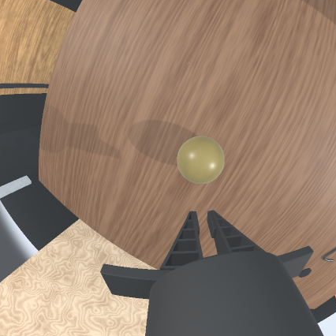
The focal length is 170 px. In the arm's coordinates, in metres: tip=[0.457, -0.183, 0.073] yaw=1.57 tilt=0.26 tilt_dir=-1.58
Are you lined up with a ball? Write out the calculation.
Ball: at (200, 159)
Where the gripper would land: (208, 181)
Error right in the image ≈ -0.005 m
Error up in the image ≈ 0.037 m
Image right, in the arm's axes = (cos(yaw), sin(yaw)) = (cos(1.57), sin(1.57)) = (0.001, 1.000)
Image up, in the arm's axes = (-sin(yaw), cos(yaw)) = (-1.000, 0.001)
Move = error right · image right + error up · image up = -0.005 · (0.001, 1.000) + 0.037 · (-1.000, 0.001) = (-0.037, -0.005) m
Target = tip + move = (0.457, -0.183) + (-0.037, -0.005) = (0.420, -0.188) m
Distance to move = √((-0.037)² + (-0.005)²) = 0.037 m
Lined up (within 0.02 m)? 0.037 ≥ 0.02, so no
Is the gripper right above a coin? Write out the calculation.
Coin: at (304, 272)
Where the gripper would land: (208, 181)
Error right in the image ≈ 0.185 m
Error up in the image ≈ -0.161 m
Image right, in the arm's axes = (cos(yaw), sin(yaw)) = (cos(1.57), sin(1.57)) = (0.001, 1.000)
Image up, in the arm's axes = (-sin(yaw), cos(yaw)) = (-1.000, 0.001)
Move = error right · image right + error up · image up = 0.185 · (0.001, 1.000) + (-0.161) · (-1.000, 0.001) = (0.161, 0.185) m
Target = tip + move = (0.457, -0.183) + (0.161, 0.185) = (0.618, 0.002) m
Distance to move = √(0.161² + 0.185²) = 0.245 m
Lined up (within 0.02 m)? 0.245 ≥ 0.02, so no
